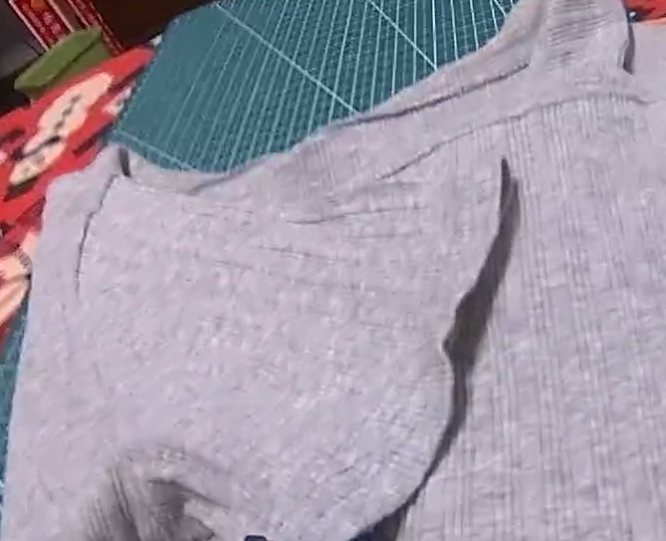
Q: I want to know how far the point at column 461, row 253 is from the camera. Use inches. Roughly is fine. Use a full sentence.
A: The distance from the camera to the point at column 461, row 253 is 8 in.
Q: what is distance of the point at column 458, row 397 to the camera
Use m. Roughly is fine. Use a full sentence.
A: The point at column 458, row 397 lies at roughly 0.18 m from the camera.
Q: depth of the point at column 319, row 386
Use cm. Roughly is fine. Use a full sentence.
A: The point at column 319, row 386 has a depth from the camera of 20 cm.
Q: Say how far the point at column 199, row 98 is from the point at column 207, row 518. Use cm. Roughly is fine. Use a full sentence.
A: The vector from the point at column 199, row 98 to the point at column 207, row 518 has a length of 29 cm.
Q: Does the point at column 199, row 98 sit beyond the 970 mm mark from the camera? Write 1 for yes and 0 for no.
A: 0
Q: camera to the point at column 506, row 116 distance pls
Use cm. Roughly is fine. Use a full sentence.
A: The point at column 506, row 116 is at a depth of 24 cm.
